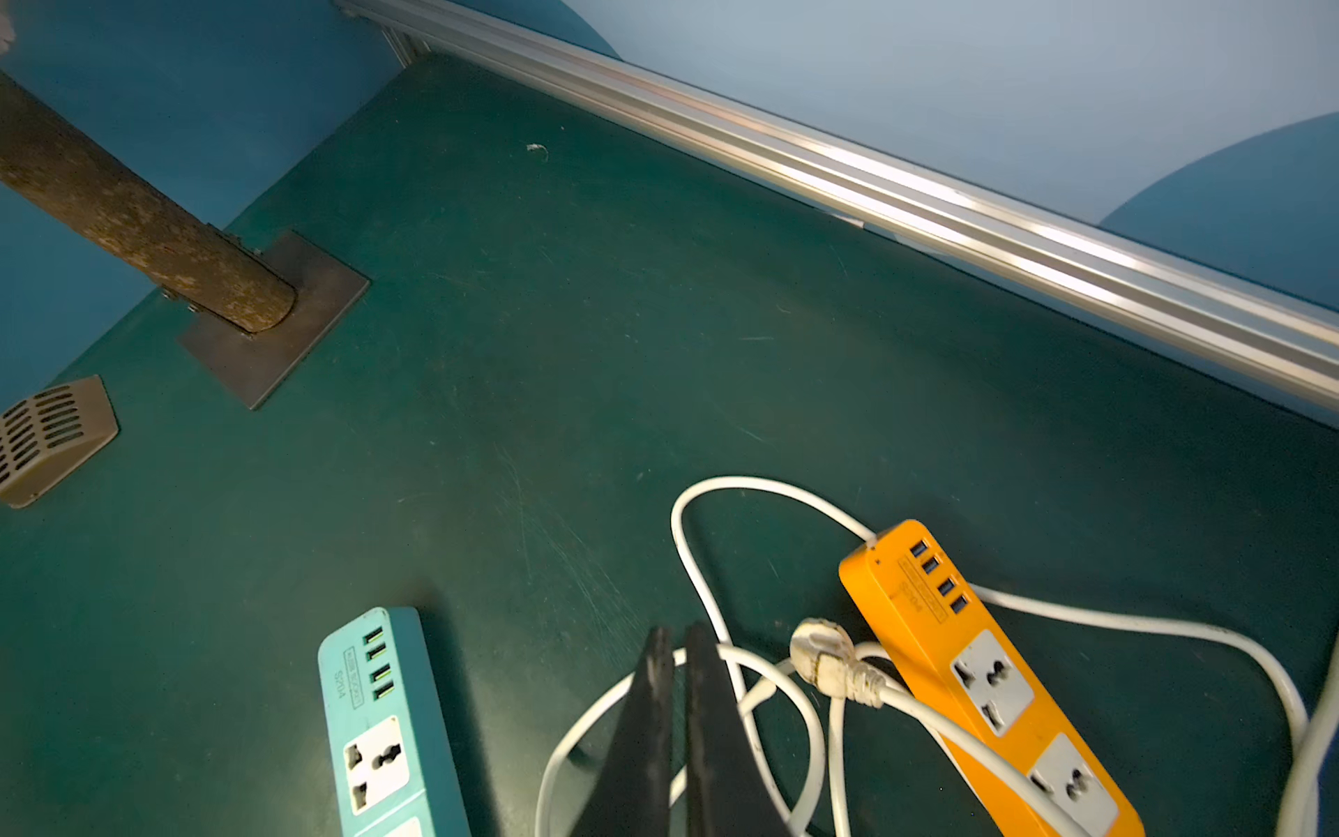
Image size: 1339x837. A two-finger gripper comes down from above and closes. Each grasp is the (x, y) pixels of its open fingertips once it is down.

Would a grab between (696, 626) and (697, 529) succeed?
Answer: No

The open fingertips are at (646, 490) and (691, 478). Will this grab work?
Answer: No

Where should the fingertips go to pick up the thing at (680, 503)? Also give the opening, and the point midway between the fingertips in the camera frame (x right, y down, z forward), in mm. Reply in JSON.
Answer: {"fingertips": [[666, 571], [713, 555]], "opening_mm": 34, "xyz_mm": [14, 106, 318]}

